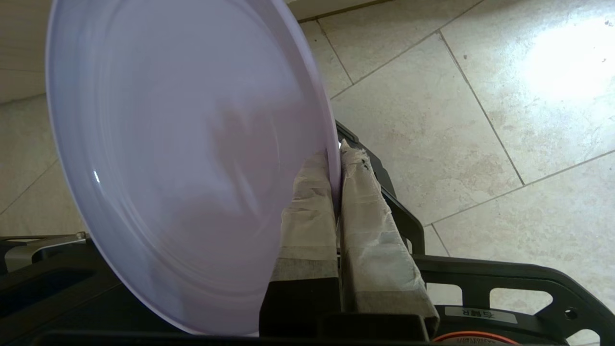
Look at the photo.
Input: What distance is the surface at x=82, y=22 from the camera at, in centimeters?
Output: 15.8 cm
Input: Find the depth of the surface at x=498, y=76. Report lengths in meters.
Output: 0.545 m
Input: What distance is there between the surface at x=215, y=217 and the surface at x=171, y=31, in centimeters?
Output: 10.6 cm
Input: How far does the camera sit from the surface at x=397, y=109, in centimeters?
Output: 62.1 cm
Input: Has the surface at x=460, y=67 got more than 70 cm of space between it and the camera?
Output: no
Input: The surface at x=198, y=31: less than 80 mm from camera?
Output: no
